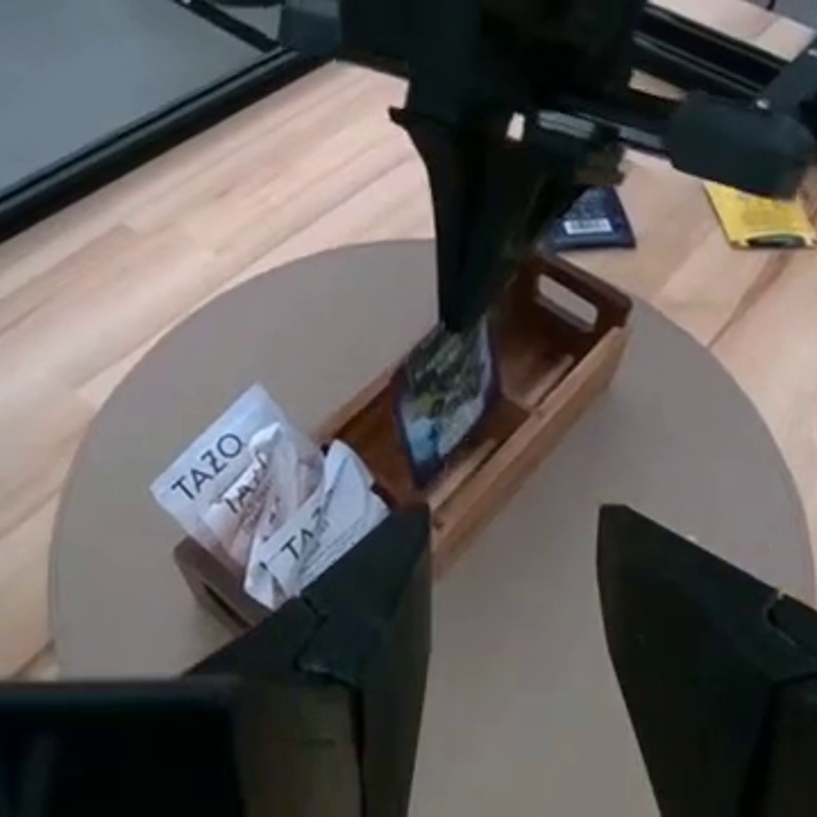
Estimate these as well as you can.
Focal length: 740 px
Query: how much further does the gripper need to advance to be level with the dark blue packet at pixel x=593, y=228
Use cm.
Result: 42.0
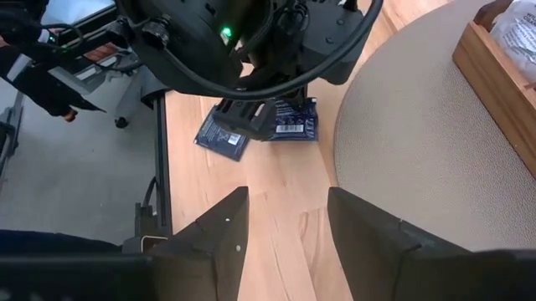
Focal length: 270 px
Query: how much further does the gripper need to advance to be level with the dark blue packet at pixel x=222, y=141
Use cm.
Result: 23.6
